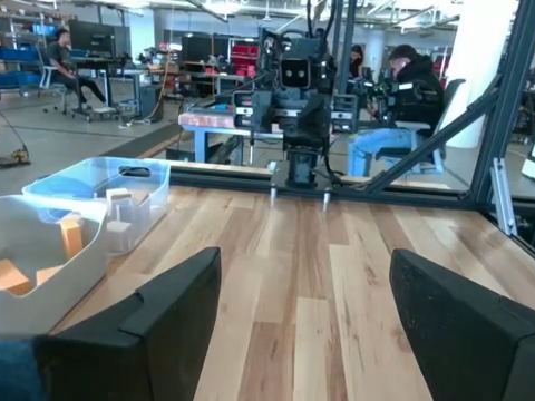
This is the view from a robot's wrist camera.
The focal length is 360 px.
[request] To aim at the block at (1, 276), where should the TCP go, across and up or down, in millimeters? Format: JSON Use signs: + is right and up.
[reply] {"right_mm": -289, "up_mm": -135}
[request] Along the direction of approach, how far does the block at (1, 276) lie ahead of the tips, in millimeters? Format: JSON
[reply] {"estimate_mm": 213}
